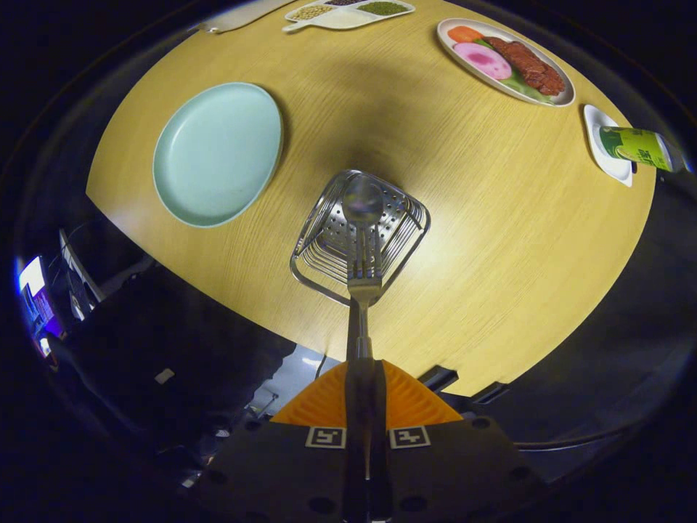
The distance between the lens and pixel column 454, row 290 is 10.4 in.
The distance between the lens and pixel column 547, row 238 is 8.5 in.
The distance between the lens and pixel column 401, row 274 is 10.5 in.
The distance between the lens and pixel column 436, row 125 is 7.6 in.
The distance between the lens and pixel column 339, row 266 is 10.5 in.
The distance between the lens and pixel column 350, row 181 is 8.6 in.
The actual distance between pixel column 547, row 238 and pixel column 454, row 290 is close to 5.7 in.
